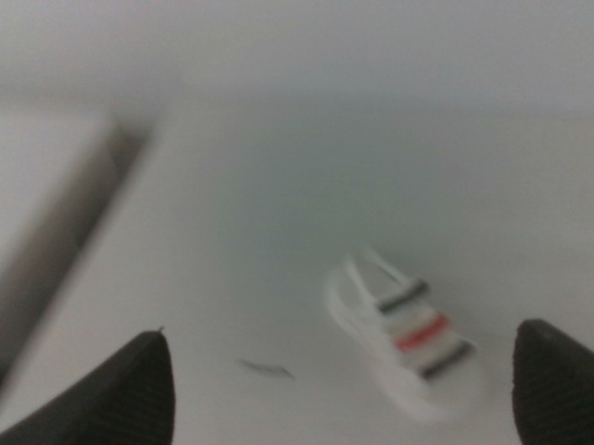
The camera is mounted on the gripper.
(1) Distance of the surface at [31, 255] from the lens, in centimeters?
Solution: ~45.6 centimeters
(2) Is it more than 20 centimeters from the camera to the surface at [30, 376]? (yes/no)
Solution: Yes
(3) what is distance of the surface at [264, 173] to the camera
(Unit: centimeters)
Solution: ~50.0 centimeters
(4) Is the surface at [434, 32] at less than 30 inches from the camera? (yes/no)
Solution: Yes
